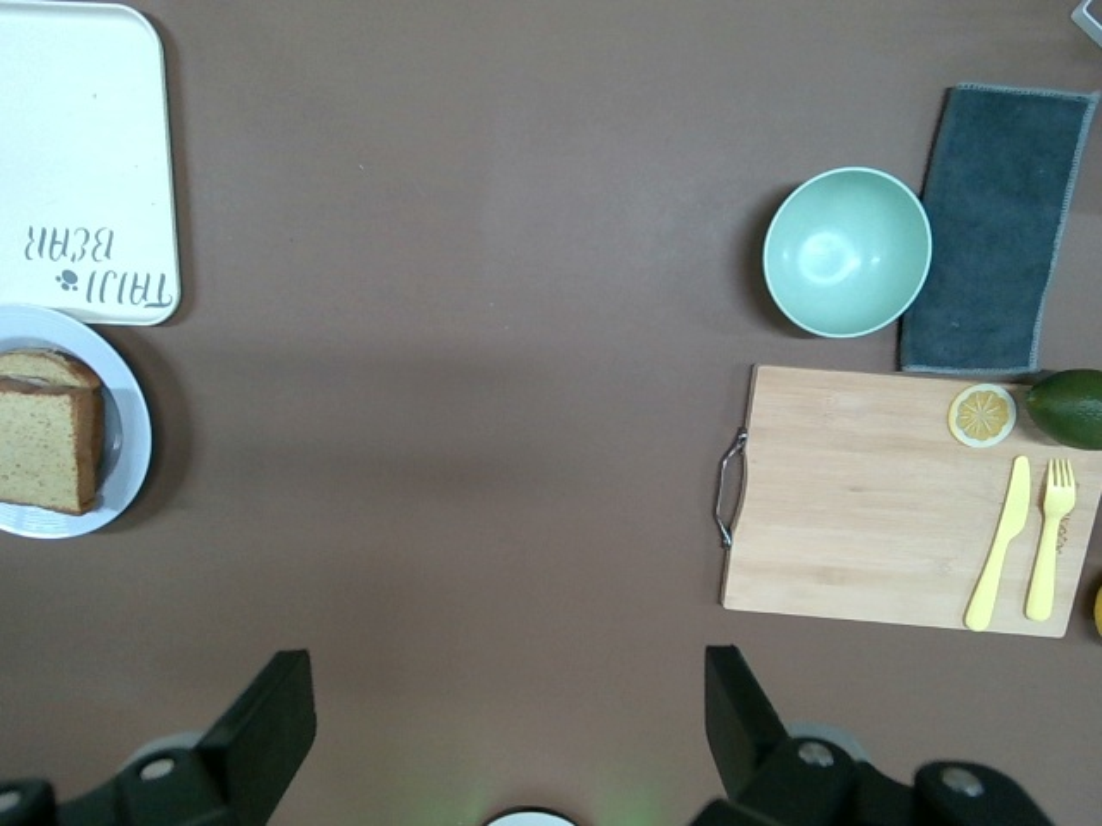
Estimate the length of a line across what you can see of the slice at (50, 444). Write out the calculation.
Actual size: about 10.9 cm
Edges: (50, 386), (50, 508)
Size in pixels = 508 - 386 = 122 px
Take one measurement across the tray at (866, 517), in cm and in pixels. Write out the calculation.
Actual size: about 23.6 cm
Edges: (904, 622), (926, 377)
Size in pixels = sqrt((926 - 904)^2 + (622 - 377)^2) = 246 px
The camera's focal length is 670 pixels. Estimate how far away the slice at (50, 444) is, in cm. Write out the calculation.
Depth = focal length * actual size / size in pixels = 670 * 10.9 / 122 = 59.9 cm
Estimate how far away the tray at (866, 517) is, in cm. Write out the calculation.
Depth = focal length * actual size / size in pixels = 670 * 23.6 / 246 = 64.3 cm
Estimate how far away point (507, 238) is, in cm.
58.2
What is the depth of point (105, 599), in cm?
66.9
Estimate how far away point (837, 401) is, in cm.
59.3
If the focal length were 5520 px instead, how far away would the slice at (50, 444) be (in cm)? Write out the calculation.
Depth = focal length * actual size / size in pixels = 5520 * 10.9 / 122 = 493.2 cm
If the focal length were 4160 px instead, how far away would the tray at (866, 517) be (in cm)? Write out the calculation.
Depth = focal length * actual size / size in pixels = 4160 * 23.6 / 246 = 399.1 cm
